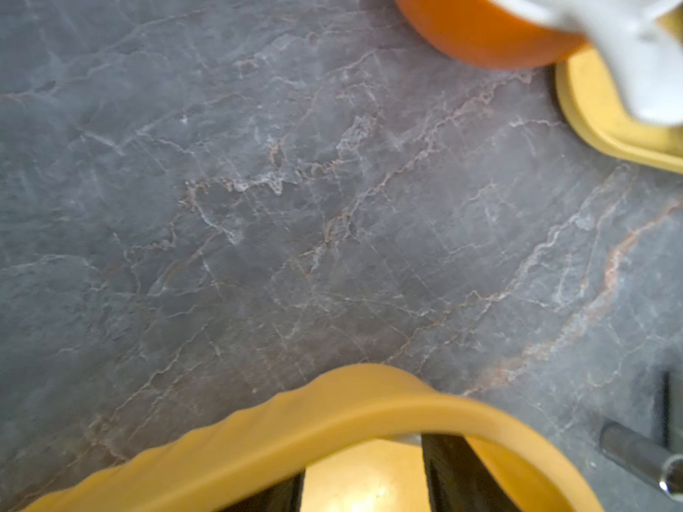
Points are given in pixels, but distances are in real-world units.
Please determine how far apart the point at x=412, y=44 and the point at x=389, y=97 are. 0.026 metres
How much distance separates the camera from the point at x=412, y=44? 0.126 metres
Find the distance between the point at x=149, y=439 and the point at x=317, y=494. 0.066 metres
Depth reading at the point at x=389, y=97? 0.124 metres
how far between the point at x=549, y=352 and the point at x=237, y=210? 0.150 metres
